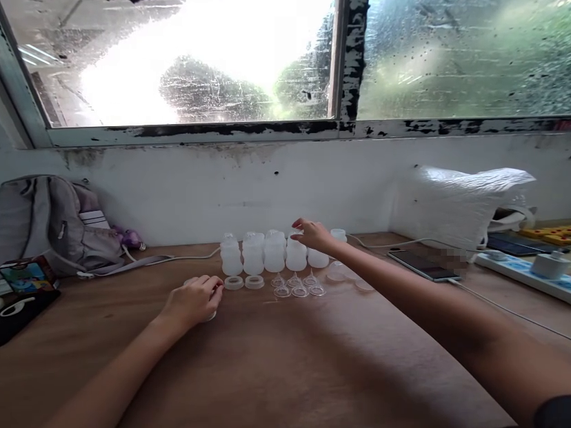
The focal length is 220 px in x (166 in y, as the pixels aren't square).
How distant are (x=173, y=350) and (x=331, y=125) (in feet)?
2.662

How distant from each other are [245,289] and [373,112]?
2.659 ft

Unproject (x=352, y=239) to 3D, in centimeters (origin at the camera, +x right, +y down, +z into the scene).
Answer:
(21.7, 11.5, 75.3)

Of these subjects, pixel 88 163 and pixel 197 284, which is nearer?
pixel 197 284

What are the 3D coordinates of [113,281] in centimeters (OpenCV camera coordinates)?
(-43.0, 22.5, 48.5)

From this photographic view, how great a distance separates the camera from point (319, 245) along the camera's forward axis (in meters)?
0.406

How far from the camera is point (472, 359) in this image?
0.712 ft

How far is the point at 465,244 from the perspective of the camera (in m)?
0.602

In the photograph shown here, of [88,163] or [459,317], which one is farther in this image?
[88,163]

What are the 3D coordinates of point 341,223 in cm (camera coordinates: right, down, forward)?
(19.2, 4.9, 80.8)

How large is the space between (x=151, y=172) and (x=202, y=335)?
0.580 m

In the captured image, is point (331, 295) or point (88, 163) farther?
point (88, 163)

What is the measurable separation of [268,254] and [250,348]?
0.258 meters

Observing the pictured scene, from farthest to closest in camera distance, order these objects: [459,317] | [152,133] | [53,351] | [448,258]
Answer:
[152,133]
[448,258]
[53,351]
[459,317]

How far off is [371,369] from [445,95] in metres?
1.023

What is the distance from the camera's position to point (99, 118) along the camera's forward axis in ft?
9.418

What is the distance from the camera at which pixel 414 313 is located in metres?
0.273

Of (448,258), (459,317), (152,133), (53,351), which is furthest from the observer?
(152,133)

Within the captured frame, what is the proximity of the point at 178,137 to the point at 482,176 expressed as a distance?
0.812 meters

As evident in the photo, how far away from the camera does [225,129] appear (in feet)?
2.134

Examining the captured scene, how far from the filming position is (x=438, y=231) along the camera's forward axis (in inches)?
26.24

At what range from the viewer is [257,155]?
656 millimetres

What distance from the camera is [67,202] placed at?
0.519 m
